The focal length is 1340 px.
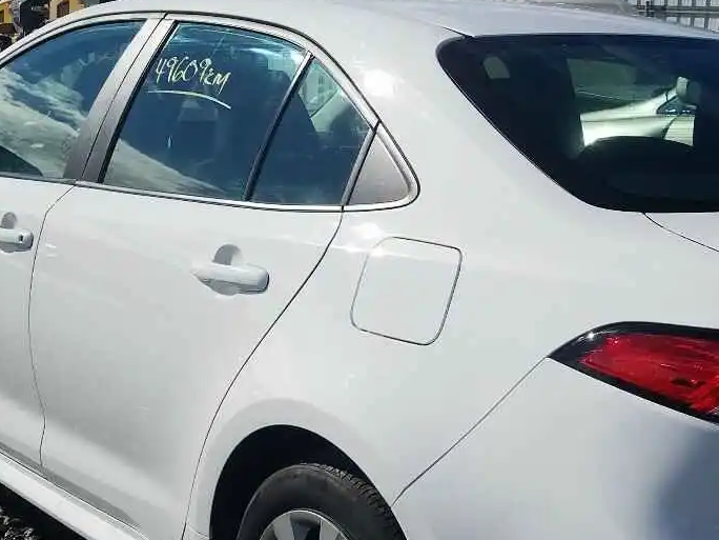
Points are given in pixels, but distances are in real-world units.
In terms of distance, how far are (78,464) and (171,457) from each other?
1.59 feet

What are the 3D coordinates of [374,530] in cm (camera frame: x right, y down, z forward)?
(3, 45, 231)

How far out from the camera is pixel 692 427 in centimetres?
191

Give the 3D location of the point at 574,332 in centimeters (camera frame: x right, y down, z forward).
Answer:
(33, 10, 206)

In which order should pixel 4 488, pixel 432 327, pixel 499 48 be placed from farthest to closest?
pixel 4 488
pixel 499 48
pixel 432 327

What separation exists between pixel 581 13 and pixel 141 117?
1.12m

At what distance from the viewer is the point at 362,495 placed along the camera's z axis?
7.70ft

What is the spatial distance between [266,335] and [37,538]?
5.79 ft

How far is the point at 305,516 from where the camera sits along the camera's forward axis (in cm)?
251

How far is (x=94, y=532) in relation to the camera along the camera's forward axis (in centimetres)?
324

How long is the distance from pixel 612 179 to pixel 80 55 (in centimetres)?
190

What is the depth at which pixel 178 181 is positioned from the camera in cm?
314

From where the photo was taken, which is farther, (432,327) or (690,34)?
(690,34)

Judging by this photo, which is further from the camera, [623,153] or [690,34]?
[690,34]

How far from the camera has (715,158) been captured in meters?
2.56

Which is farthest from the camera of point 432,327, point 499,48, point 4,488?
point 4,488

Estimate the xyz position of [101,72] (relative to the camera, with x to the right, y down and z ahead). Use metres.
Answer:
(-0.67, -0.52, 3.62)

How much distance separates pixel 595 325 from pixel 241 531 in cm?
99

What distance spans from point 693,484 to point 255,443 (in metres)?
1.02

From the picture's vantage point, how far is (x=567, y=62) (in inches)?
112

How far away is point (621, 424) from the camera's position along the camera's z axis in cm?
195

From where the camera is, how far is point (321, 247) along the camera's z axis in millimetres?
2596
